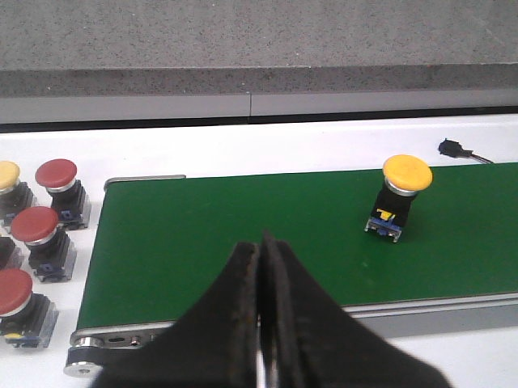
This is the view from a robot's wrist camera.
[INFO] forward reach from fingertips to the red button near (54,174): 0.275 meters.
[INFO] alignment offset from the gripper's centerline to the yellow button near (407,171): 0.125 meters right, 0.039 meters down.
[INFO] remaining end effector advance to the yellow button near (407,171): 0.212 meters.
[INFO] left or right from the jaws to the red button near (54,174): Left.
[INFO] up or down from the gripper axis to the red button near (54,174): Down.
